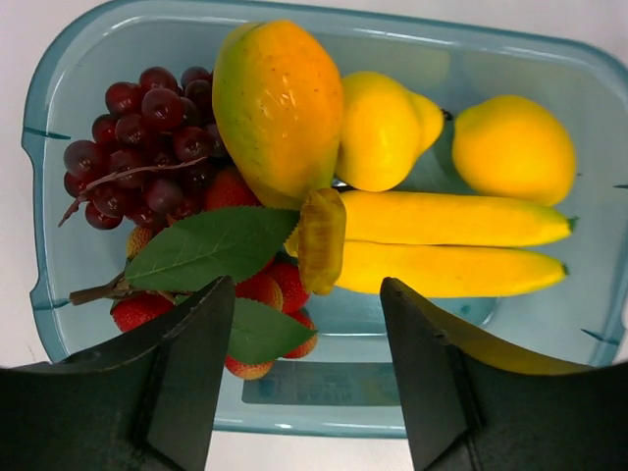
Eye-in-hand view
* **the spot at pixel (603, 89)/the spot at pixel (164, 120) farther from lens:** The spot at pixel (603, 89).
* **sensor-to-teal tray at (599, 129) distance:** 9.5 inches.
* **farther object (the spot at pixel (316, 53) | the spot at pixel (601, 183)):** The spot at pixel (601, 183).
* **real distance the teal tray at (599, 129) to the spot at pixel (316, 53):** 7.6 inches.
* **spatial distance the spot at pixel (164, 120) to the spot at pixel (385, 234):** 6.0 inches.
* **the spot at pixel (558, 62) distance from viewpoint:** 8.6 inches.
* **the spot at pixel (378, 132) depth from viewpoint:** 9.0 inches.
